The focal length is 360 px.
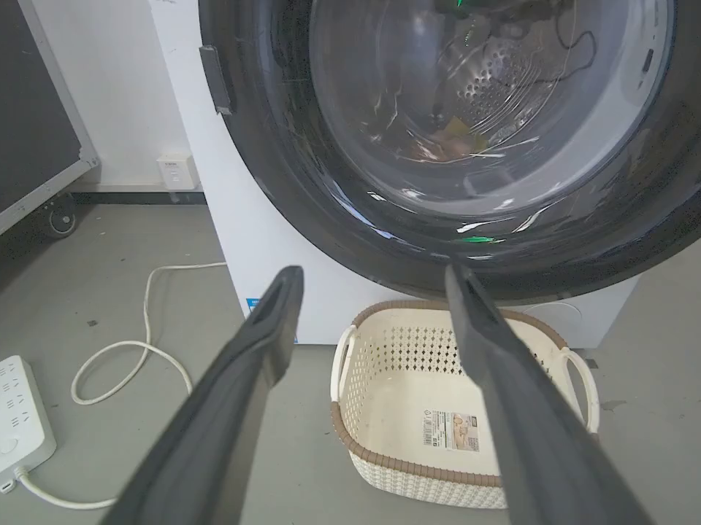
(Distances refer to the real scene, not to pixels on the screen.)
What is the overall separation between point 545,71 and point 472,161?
0.407ft

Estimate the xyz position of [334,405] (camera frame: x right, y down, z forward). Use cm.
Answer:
(-1.8, 16.6, 41.8)

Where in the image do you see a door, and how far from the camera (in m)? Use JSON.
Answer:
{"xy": [381, 232], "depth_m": 0.433}

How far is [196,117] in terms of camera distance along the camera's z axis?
40.5 cm

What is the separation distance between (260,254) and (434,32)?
358 millimetres

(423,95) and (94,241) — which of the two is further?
(94,241)

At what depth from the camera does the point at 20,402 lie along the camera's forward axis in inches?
23.88

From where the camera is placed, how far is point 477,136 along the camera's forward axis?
41.7 cm

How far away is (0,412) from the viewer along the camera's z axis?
594 millimetres

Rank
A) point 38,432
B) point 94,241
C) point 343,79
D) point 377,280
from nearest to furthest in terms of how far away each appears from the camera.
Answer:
point 343,79 < point 377,280 < point 38,432 < point 94,241

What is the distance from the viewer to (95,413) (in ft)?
2.01

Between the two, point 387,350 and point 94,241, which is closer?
point 387,350

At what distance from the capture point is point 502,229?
1.337 feet

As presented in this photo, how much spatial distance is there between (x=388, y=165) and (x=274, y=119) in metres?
0.15

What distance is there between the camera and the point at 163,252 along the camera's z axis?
963 mm

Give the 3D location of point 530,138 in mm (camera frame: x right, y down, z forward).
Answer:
(213, -147, 402)

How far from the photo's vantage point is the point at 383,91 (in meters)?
0.40

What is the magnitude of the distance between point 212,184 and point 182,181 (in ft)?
2.38
